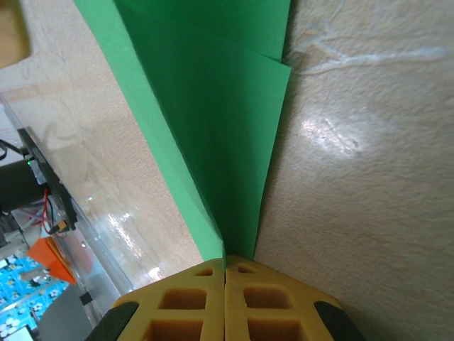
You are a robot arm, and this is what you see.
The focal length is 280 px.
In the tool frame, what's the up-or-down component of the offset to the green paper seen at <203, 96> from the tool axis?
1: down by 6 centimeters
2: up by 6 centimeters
2
